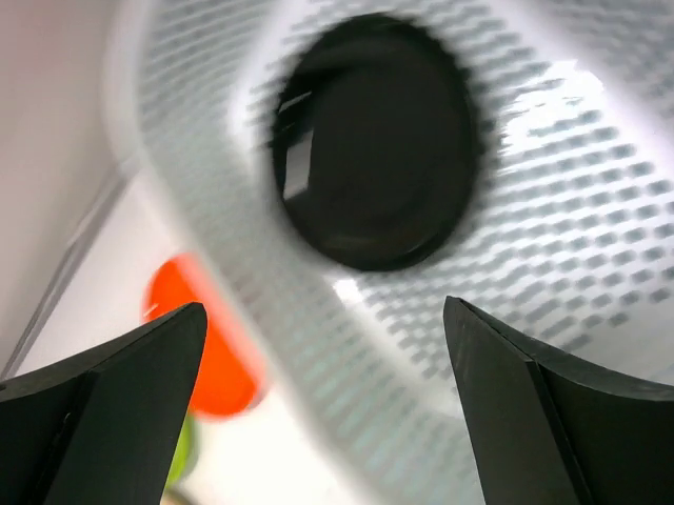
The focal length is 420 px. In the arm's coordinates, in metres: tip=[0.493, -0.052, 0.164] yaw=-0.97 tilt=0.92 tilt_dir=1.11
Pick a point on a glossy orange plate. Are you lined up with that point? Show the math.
Glossy orange plate: pixel (228, 386)
Where the gripper would land if it went straight down: (441, 268)
Gap right in the picture ≈ -0.197 m
Gap up in the picture ≈ -0.120 m
Picture right, in the arm's axes = (cos(yaw), sin(yaw)) = (cos(-0.97), sin(-0.97)) = (0.565, -0.825)
Picture up, in the arm's axes = (-sin(yaw), cos(yaw)) = (0.825, 0.565)
Move = gap right × picture right + gap up × picture up = -0.197 × (0.565, -0.825) + (-0.120) × (0.825, 0.565) = (-0.210, 0.095) m
Target = tip + move = (0.493, -0.052) + (-0.210, 0.095) = (0.283, 0.043) m
Length of the move = √((-0.210)² + 0.095²) = 0.230 m
Lined up (within 0.02 m)? 0.230 ≥ 0.02, so no
